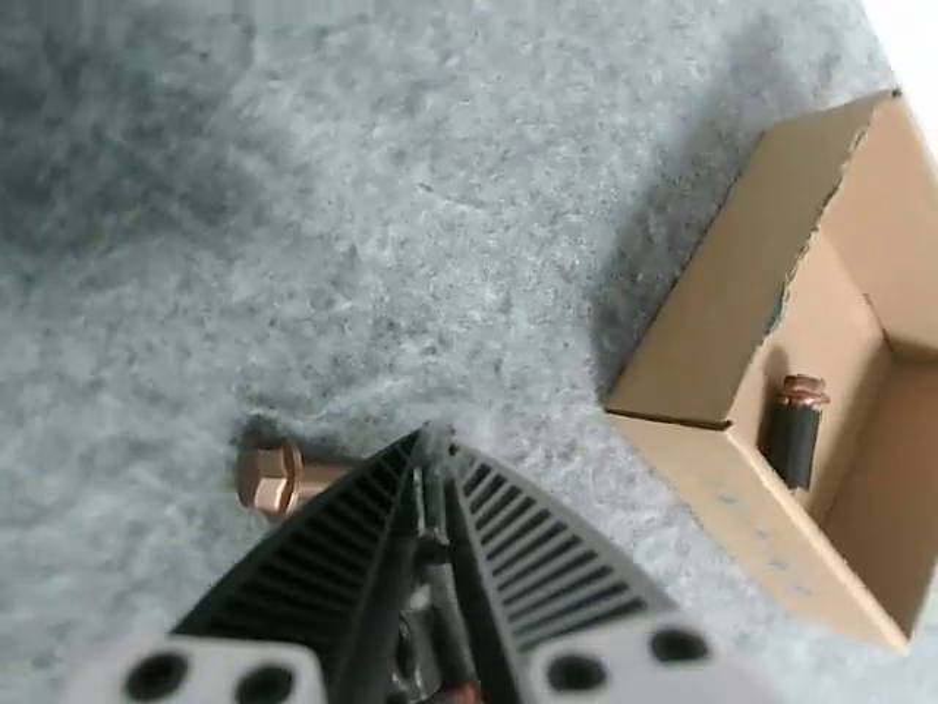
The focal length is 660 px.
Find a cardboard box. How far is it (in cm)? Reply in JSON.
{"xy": [809, 277], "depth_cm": 29.5}
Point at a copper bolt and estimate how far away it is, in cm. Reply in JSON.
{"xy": [274, 480], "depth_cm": 15.4}
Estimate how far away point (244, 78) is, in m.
0.16
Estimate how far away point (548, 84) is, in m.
0.21
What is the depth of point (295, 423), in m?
0.17
